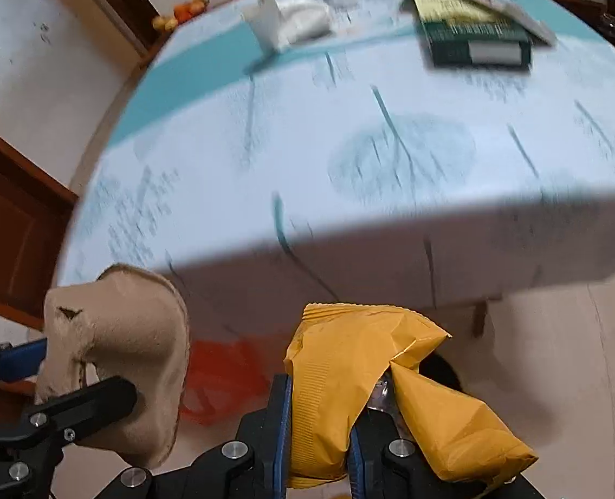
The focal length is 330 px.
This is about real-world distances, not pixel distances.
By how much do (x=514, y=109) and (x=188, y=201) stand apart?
25.9cm

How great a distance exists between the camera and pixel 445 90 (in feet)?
0.729

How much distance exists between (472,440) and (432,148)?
18.2 centimetres

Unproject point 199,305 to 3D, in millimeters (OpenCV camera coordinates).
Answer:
(-93, 46, 271)

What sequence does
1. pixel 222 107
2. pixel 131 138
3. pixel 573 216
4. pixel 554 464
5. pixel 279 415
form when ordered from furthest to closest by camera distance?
pixel 554 464
pixel 131 138
pixel 222 107
pixel 573 216
pixel 279 415

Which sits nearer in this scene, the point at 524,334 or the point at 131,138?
the point at 131,138

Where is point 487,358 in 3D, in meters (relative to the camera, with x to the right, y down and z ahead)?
(0.442, 0.251, 0.692)

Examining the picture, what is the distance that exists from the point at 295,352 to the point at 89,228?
305mm

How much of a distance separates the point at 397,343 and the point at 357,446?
0.137 ft

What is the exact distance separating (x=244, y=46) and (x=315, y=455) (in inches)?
17.80

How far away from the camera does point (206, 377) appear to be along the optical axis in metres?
0.666

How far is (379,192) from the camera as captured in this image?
19.6 centimetres

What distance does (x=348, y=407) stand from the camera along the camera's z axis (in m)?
0.089

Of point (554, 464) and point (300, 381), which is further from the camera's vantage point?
point (554, 464)

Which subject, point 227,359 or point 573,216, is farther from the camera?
point 227,359

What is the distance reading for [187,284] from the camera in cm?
24.3

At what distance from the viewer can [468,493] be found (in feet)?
0.181

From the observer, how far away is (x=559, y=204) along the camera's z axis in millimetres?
159

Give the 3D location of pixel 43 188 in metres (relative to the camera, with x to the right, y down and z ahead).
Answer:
(-1.623, -0.461, 1.562)

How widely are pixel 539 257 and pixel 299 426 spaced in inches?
8.51

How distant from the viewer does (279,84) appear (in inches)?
11.49

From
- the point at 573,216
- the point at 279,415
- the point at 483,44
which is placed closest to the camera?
the point at 279,415

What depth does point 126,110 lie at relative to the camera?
42.5cm
